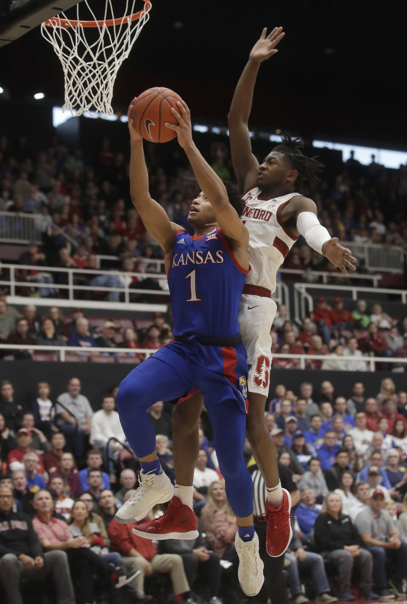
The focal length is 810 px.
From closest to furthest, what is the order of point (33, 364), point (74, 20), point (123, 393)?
point (123, 393) → point (74, 20) → point (33, 364)

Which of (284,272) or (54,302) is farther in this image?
(284,272)

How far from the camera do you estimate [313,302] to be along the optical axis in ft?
55.8

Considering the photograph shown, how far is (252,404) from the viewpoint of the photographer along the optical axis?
5383mm

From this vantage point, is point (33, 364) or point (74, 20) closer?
point (74, 20)

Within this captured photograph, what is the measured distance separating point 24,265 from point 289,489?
700 centimetres

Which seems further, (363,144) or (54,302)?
(363,144)

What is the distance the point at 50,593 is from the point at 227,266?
5794mm

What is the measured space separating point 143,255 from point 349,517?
745cm

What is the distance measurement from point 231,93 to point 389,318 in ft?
32.0

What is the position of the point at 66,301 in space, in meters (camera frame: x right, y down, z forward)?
(-2.40, -0.01, 14.29)

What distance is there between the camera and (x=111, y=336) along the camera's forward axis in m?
13.5

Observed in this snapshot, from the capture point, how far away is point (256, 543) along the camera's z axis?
5.52 meters

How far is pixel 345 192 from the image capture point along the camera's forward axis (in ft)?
74.5

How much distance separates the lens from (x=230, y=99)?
937 inches

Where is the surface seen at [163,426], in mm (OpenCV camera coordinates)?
(-571, 1796, 11711)

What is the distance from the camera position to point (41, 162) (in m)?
17.5

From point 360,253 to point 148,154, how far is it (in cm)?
587

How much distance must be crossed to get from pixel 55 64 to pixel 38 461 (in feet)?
42.6

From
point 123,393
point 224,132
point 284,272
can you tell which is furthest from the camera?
point 224,132

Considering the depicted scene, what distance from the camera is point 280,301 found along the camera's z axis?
624 inches

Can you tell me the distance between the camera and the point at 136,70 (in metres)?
22.2

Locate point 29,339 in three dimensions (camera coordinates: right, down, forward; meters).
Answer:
(-2.65, 0.57, 12.40)
